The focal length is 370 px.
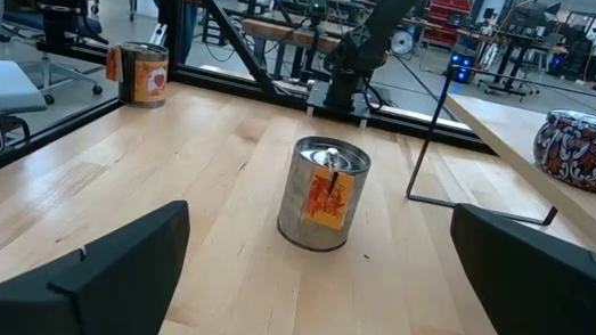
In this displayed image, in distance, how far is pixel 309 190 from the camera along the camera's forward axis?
0.34 m

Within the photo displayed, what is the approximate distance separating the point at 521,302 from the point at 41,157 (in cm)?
47.1

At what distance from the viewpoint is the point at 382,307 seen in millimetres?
318

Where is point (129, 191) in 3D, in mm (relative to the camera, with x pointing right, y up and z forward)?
(-177, -26, 385)

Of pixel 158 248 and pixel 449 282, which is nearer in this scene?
pixel 158 248

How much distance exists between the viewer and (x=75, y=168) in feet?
1.32

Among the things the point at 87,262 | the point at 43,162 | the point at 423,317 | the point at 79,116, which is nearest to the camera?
the point at 87,262

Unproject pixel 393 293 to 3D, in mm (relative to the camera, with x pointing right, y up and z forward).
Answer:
(86, -113, 335)

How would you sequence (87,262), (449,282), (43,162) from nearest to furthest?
(87,262) < (449,282) < (43,162)

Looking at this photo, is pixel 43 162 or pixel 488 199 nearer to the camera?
pixel 43 162

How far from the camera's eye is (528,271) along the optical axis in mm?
79

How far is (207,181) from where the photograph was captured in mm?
436

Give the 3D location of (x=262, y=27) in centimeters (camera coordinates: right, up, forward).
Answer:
(-15.5, 61.4, 161.0)

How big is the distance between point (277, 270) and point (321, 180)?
0.292 feet

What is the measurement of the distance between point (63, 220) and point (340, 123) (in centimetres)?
50.7

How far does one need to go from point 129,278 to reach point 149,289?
0.01 metres

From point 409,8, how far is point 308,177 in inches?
16.54

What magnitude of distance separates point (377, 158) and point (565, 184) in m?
0.36

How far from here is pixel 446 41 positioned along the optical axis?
11.470ft

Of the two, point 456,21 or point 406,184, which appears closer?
point 406,184

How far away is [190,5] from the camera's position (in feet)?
2.39

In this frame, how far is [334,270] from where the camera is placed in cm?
34.7

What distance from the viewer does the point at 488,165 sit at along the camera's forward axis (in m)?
0.67
